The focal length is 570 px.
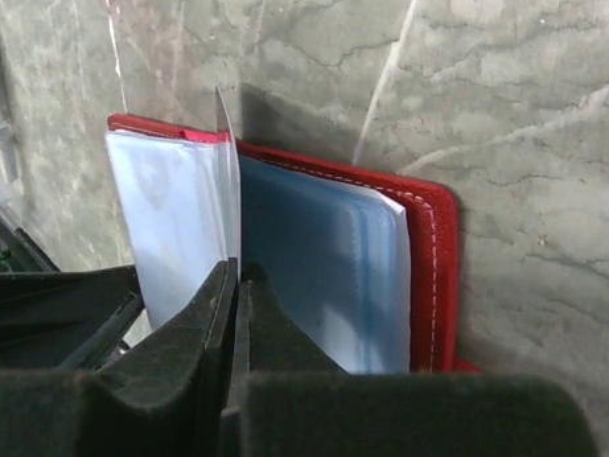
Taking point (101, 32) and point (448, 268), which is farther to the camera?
point (101, 32)

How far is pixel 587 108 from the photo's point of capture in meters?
0.093

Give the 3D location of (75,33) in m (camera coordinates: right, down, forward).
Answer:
(-0.099, -0.084, 0.237)

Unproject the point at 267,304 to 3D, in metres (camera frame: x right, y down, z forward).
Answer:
(-0.007, 0.014, 0.109)

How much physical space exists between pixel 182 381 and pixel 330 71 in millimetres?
83

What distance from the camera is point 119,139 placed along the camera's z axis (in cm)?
20.6

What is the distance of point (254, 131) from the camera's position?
163 millimetres

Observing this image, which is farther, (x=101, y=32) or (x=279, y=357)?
(x=101, y=32)

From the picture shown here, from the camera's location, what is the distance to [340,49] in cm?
12.7

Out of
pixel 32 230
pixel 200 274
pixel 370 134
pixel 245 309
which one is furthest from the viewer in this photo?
pixel 32 230

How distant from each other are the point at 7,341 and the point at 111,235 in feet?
0.275

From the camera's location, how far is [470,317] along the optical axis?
4.98 inches

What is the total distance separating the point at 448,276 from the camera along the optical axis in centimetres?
12.3

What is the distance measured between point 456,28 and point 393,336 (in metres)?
0.069

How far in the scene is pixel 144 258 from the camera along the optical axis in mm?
224

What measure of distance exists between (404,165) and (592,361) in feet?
0.168

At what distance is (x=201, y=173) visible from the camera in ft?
0.584

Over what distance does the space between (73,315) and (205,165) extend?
0.339 feet

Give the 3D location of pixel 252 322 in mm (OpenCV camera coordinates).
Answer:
(-9, 16, 99)

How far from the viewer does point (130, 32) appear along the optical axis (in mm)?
198

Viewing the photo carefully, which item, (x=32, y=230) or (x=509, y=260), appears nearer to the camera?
(x=509, y=260)

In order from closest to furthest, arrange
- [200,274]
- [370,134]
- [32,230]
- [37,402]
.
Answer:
[37,402] < [370,134] < [200,274] < [32,230]

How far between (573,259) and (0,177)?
0.389 m
